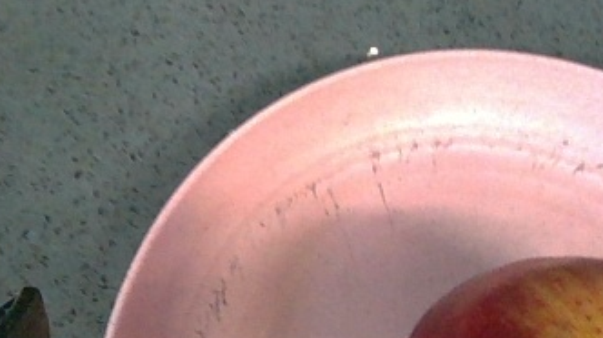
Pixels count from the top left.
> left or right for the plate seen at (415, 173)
right
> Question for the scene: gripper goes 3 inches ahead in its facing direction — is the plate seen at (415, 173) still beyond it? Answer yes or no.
yes
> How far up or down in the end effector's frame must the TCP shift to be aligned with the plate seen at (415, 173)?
2.0 inches down
